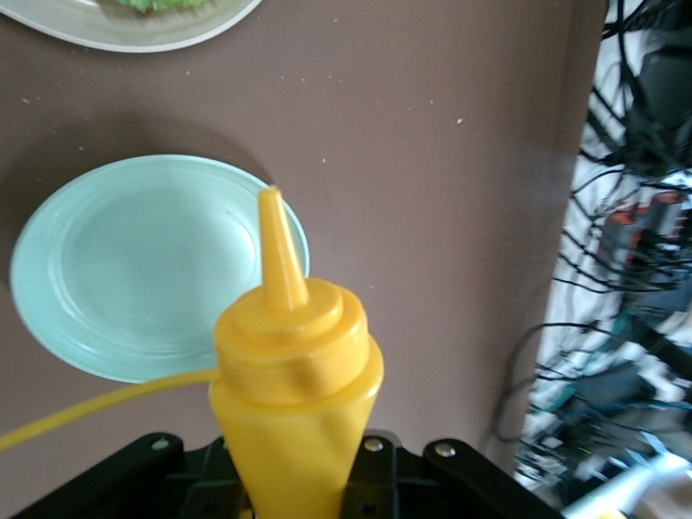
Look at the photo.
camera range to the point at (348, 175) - 13.7 inches
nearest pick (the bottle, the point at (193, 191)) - the bottle
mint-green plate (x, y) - (120, 271)
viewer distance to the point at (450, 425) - 25.6 inches
